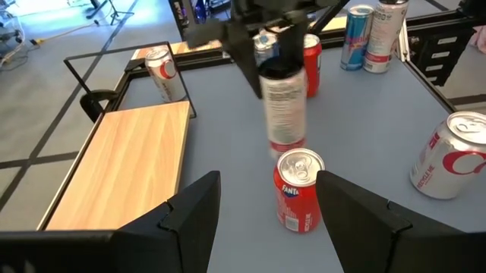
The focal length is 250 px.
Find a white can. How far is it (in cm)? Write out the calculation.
Pixel: (390, 12)
Endpoints: (370, 31), (396, 38)
Apparent size = √((396 − 370)² + (38 − 31)²) = 27 px
Actual size ≈ 5.4 cm
Distance from the camera = focal length × actual size / apparent size = 250 × 5.4 / 27 = 50.0 cm
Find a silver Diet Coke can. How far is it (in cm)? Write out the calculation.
Pixel: (159, 61)
Endpoints: (154, 80), (176, 70)
Apparent size = √((176 − 154)² + (80 − 70)²) = 24 px
Actual size ≈ 5.4 cm
Distance from the camera = focal length × actual size / apparent size = 250 × 5.4 / 24 = 56.2 cm
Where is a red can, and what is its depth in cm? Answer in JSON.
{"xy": [299, 164], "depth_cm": 28.9}
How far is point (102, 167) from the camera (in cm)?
43.3
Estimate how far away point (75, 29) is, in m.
3.292
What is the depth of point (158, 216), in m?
0.065
